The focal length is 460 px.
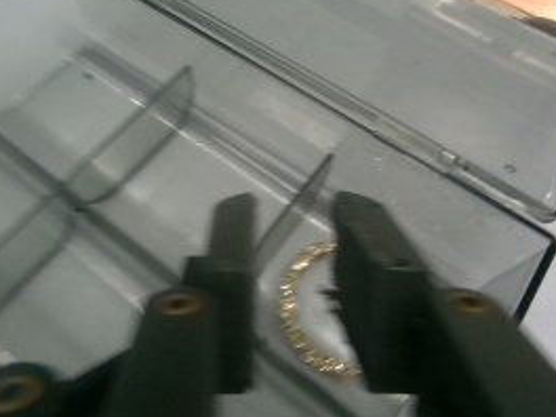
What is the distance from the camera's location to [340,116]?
0.133m

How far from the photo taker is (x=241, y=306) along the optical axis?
2.85 inches

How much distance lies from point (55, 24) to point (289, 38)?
0.095 metres

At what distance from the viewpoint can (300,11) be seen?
0.668 feet

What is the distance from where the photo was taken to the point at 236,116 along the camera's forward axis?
6.92 inches

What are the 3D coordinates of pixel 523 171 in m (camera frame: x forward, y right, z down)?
(0.174, 0.091, -0.014)

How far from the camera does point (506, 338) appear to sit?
0.206ft

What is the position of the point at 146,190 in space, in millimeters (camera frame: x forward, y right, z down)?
(160, -47, -6)

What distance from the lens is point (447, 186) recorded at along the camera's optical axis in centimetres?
12.6

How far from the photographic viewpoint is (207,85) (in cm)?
18.1

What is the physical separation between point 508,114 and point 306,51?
85 mm

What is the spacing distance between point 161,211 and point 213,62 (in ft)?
0.225

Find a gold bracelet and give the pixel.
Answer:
[304, 319]

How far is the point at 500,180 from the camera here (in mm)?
173

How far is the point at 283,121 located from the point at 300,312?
0.243 ft

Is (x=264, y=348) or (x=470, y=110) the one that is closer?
(x=264, y=348)

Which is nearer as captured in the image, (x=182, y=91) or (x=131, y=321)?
(x=131, y=321)

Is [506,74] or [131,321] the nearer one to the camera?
[131,321]
